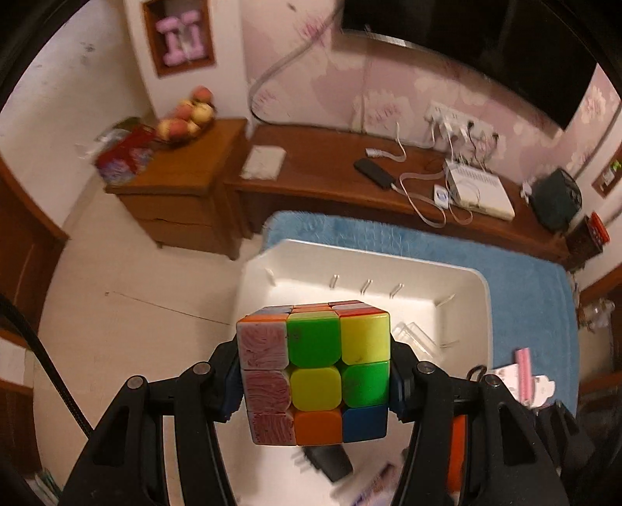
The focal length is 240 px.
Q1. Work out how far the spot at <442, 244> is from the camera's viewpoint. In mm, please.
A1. 315 millimeters

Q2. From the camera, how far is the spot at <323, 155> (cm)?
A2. 82.6 centimeters

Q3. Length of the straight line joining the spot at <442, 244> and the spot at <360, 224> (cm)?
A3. 13.1 centimeters

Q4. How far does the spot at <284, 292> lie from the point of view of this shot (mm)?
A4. 271 millimeters

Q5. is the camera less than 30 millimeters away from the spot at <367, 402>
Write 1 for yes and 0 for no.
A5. 0

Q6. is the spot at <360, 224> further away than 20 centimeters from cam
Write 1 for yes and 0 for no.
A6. 1

